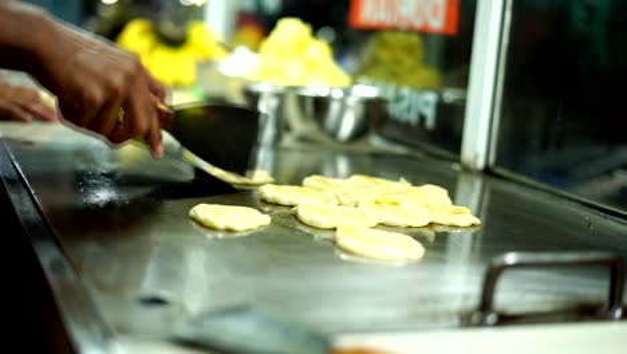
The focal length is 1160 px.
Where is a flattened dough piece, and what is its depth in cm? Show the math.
Location: (378, 244)
Endpoints: (335, 236), (424, 252)
Span in the image = sqrt((424 - 335)^2 + (252 - 236)^2) = 90 px
Physical span: about 8.6 cm
Depth = focal length * physical span / span in the image = 1160 * 8.6 / 90 = 110.8 cm
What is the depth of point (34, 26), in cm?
111.8
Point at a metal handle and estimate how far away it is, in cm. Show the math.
Location: (552, 262)
Endpoints: (484, 280), (623, 271)
Span in the image = sqrt((623 - 484)^2 + (280 - 271)^2) = 139 px
Physical span: about 11.5 cm
Depth = focal length * physical span / span in the image = 1160 * 11.5 / 139 = 96.0 cm
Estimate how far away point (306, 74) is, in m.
1.844
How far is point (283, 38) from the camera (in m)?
1.843
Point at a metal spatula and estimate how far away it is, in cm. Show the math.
Location: (215, 133)
Endpoints: (157, 106), (255, 148)
Span in the image = sqrt((255 - 157)^2 + (148 - 106)^2) = 107 px
Physical span: about 12.6 cm
Depth = focal length * physical span / span in the image = 1160 * 12.6 / 107 = 136.6 cm
